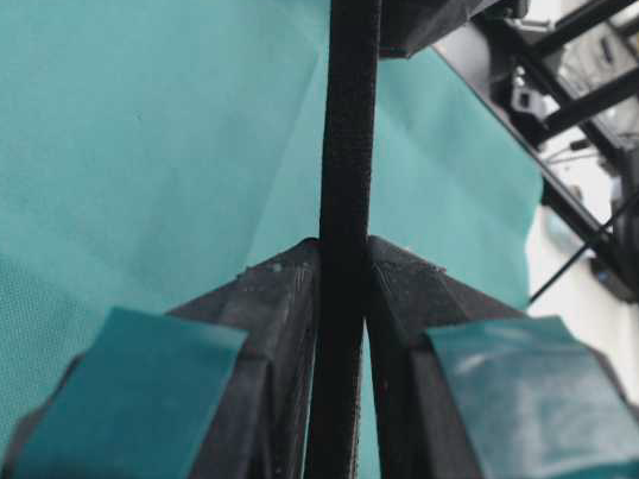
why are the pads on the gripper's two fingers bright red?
they aren't red, the pads on the fingers are teal.
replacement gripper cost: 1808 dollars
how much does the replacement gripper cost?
1808 dollars
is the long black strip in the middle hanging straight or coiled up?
hanging straight
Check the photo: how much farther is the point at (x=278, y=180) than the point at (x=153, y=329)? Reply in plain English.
In this image, the point at (x=278, y=180) is behind the point at (x=153, y=329) by roughly 11.8 inches.
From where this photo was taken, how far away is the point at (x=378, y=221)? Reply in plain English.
From the lens, the point at (x=378, y=221) is about 16.9 inches away.
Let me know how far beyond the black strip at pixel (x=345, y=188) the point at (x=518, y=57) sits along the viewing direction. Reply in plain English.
The extra depth of the point at (x=518, y=57) over the black strip at pixel (x=345, y=188) is 22.6 inches.
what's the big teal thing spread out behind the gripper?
it looks like a sheet of teal fabric.
